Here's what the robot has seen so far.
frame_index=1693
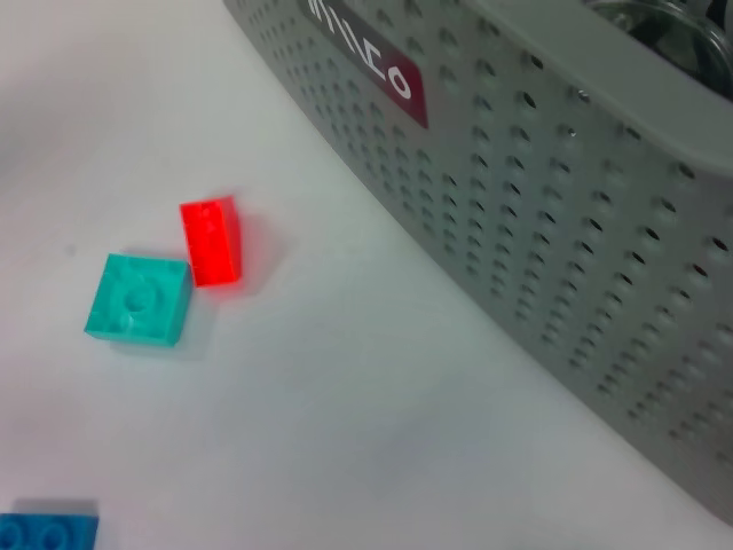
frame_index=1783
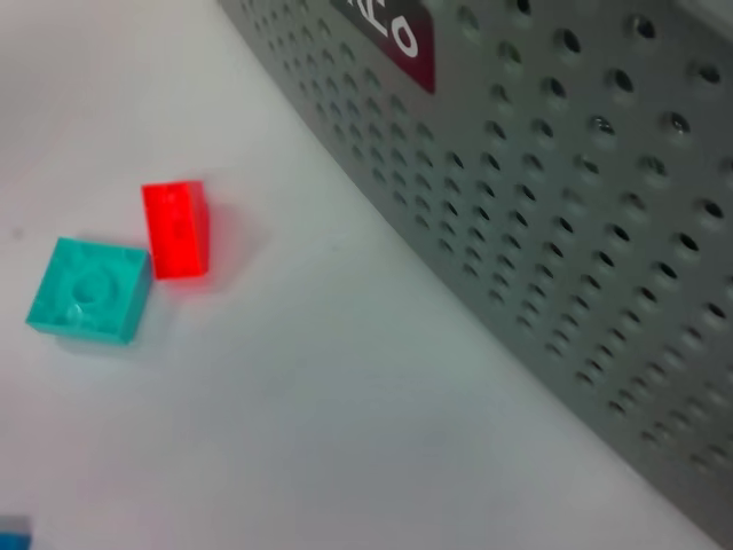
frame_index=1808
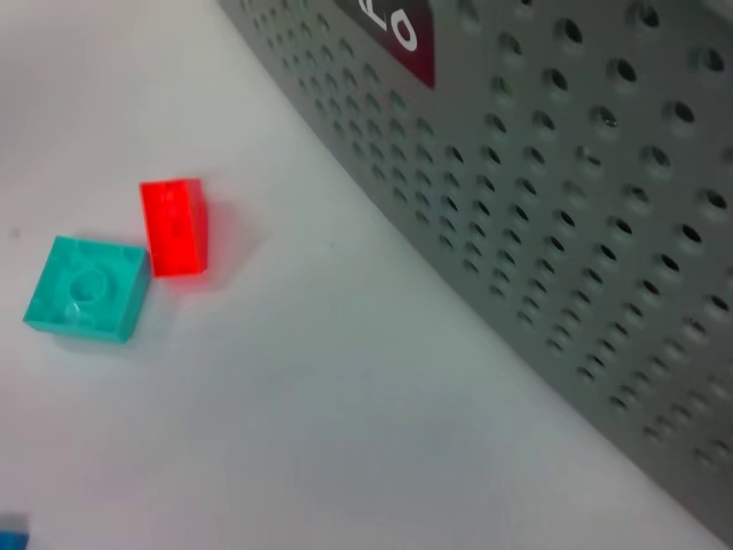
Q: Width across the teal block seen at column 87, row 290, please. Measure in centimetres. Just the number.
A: 3.3
